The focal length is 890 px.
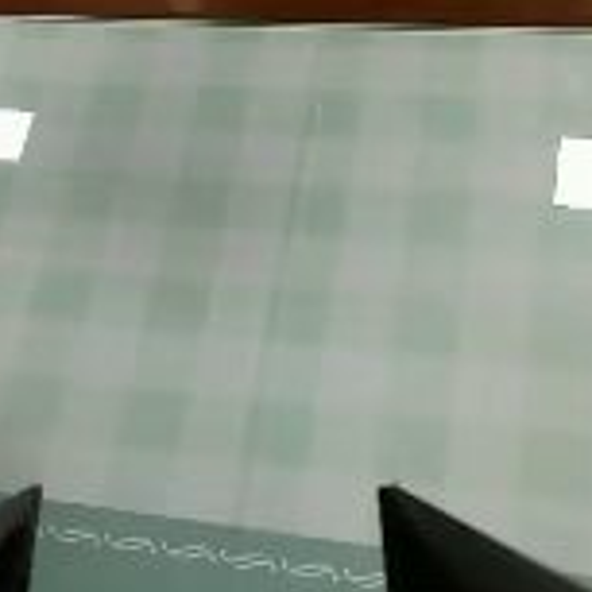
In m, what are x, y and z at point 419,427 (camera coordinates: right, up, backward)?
(0.072, -0.077, -0.523)

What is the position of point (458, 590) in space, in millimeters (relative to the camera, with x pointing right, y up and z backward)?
(28, -50, -153)

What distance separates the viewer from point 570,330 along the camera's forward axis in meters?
0.543

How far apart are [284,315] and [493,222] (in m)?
0.144

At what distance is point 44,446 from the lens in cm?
53.4

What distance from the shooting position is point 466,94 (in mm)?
630

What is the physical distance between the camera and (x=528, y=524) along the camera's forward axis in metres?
0.495

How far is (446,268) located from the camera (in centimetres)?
56.7

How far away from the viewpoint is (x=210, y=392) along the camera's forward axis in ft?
1.780

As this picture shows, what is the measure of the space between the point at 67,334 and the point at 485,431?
26.7 centimetres

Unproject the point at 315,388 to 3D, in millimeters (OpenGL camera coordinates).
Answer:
(12, -56, -538)

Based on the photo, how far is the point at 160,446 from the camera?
52.9 cm

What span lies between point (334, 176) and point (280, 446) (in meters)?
0.192

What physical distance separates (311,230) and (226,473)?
0.171m

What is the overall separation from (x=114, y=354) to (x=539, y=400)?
259 mm

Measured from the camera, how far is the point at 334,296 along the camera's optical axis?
1.851 ft

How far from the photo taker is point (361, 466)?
1.692 feet

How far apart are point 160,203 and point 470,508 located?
283 millimetres
